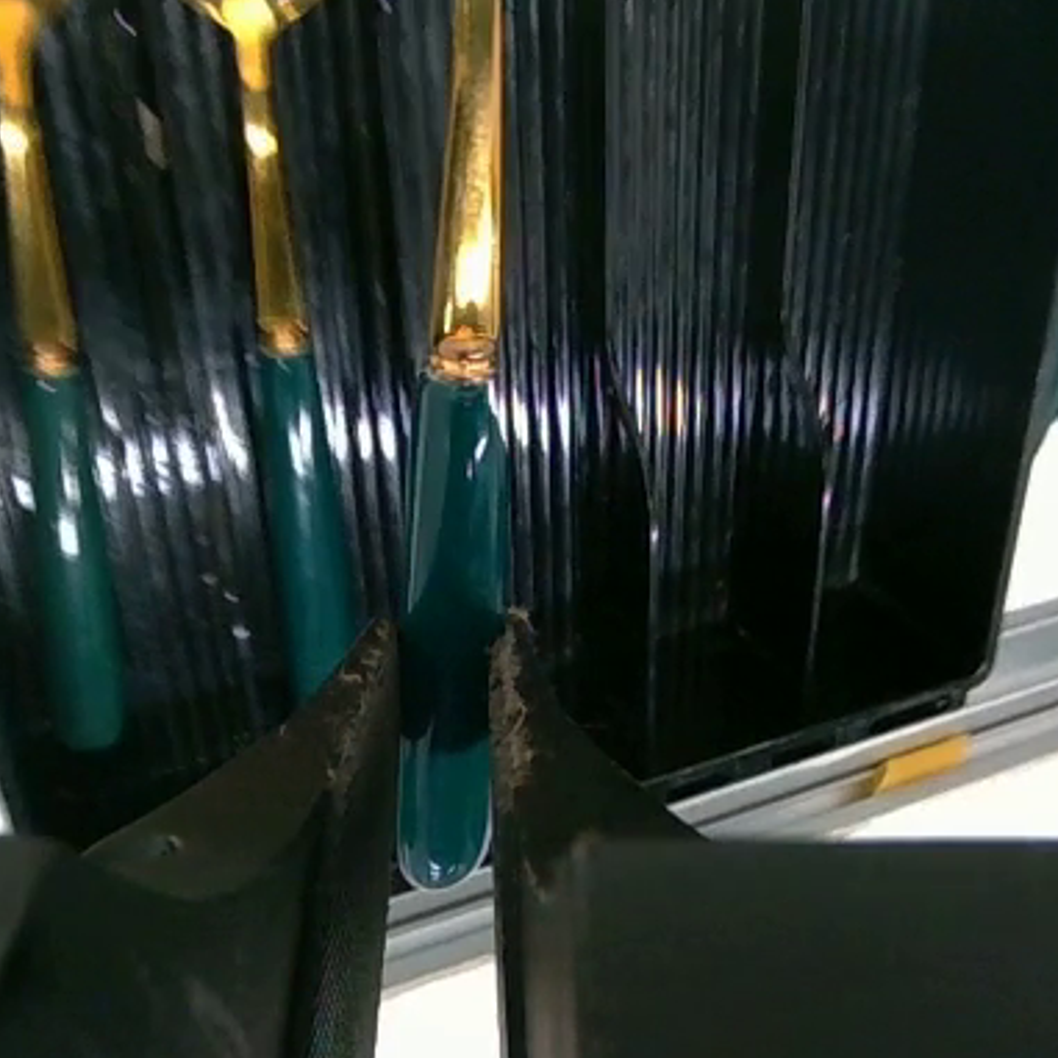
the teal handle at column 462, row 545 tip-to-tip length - 6 cm
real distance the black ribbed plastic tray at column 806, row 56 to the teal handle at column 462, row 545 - 15 cm
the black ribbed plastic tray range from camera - 22 cm
